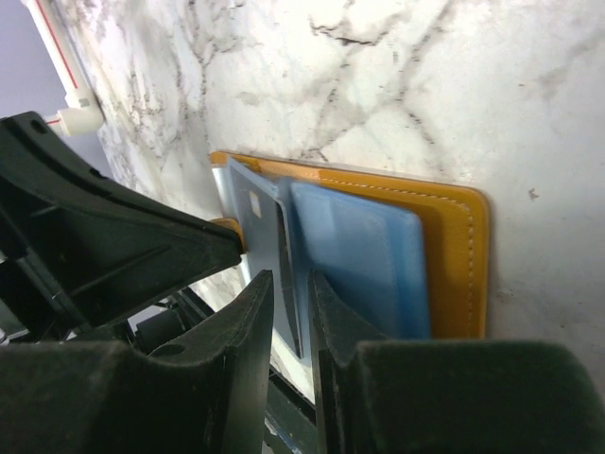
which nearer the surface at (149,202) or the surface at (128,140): the surface at (149,202)
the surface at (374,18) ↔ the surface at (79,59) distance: 51.7 centimeters
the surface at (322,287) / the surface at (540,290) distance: 6.0 centimeters
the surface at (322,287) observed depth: 11.9 centimeters
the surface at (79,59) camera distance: 47.1 centimeters
